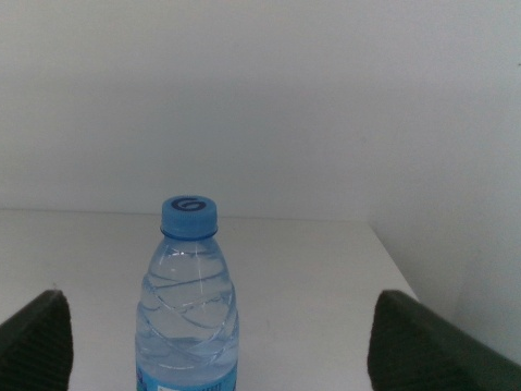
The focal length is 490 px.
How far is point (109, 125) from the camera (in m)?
0.623
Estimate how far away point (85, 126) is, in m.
0.625
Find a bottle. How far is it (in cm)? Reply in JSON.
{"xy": [187, 325], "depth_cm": 26.9}
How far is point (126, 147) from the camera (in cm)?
63.2
